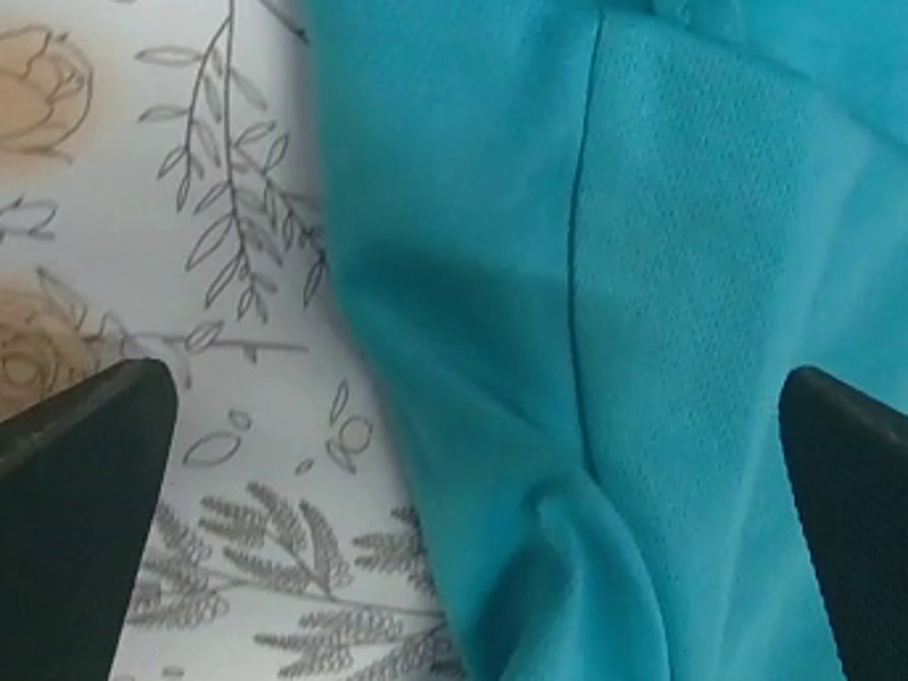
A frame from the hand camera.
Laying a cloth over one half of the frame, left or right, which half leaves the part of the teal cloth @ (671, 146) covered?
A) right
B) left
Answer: A) right
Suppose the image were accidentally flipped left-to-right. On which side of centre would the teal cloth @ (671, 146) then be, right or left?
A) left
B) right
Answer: A) left
